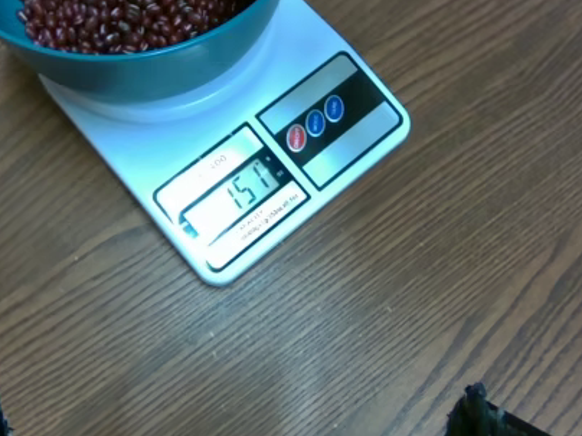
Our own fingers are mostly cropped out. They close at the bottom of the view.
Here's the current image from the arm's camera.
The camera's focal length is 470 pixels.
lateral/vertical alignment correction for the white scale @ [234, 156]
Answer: 1 millimetre to the right / 7 millimetres up
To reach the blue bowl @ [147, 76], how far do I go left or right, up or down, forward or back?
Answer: 36 millimetres to the left / 53 millimetres up / 139 millimetres forward
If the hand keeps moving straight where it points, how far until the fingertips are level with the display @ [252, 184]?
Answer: approximately 175 millimetres
